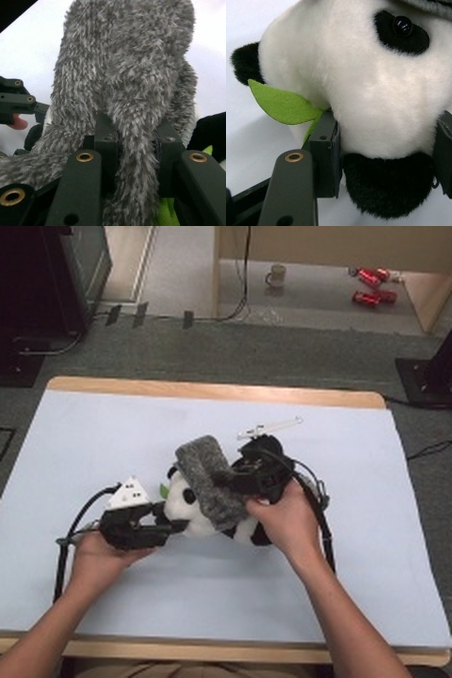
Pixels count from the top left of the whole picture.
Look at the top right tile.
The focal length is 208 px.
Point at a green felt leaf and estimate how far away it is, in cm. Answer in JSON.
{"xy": [281, 104], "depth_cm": 10.0}
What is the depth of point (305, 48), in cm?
10.9
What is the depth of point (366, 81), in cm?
10.2
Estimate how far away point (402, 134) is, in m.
0.086
